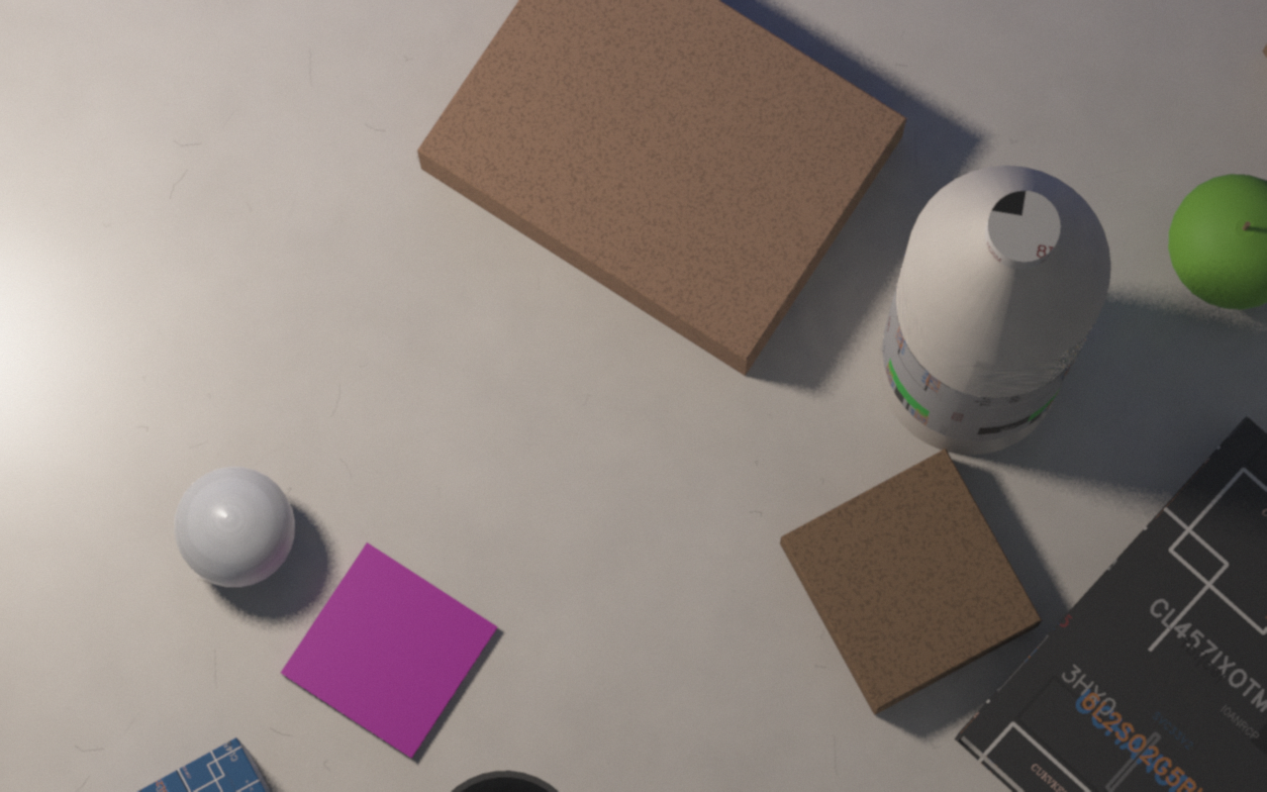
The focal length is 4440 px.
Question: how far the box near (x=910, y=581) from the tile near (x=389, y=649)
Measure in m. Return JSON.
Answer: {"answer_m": 0.25}

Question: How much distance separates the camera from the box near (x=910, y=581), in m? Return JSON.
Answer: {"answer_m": 2.09}

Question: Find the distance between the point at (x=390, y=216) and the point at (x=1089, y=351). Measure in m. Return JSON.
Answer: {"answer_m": 0.34}

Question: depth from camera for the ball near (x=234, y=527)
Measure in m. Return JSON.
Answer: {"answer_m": 2.06}

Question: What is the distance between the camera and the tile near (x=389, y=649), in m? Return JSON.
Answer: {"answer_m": 2.10}

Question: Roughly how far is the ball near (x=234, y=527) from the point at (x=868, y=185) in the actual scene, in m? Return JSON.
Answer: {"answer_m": 0.35}

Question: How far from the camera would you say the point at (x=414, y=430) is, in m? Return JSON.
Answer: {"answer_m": 2.13}

